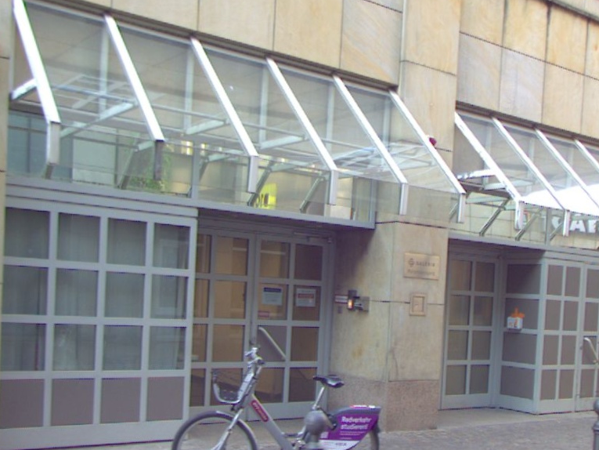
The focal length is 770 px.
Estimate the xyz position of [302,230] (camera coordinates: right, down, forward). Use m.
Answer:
(0.04, 0.09, 9.62)

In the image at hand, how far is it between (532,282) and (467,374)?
1704 mm

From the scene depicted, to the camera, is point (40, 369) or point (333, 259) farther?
point (333, 259)

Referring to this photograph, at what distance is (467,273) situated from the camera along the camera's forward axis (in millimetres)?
11504

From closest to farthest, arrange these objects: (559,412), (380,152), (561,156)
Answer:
(380,152) → (559,412) → (561,156)

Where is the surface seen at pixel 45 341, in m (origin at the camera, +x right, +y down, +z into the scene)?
(-2.36, 1.04, 7.04)

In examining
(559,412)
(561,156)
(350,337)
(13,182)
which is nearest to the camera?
(13,182)

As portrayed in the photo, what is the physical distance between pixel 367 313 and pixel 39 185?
4058 mm

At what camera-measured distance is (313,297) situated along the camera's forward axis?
385 inches

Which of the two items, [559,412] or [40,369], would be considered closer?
[40,369]

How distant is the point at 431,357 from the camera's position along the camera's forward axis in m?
9.39

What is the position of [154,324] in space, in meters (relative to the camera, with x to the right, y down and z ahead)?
(-1.48, 0.97, 7.77)

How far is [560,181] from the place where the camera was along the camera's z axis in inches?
394

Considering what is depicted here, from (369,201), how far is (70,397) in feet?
13.7

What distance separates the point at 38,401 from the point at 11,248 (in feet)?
4.46

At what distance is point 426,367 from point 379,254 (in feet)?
4.87

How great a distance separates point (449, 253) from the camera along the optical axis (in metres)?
11.2

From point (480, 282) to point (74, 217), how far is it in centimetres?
677

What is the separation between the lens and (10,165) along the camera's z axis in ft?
22.0

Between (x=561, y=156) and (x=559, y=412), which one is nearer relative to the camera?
(x=559, y=412)

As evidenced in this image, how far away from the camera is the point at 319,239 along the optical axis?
32.2 feet

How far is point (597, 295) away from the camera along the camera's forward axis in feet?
39.7

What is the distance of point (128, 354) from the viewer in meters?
7.65
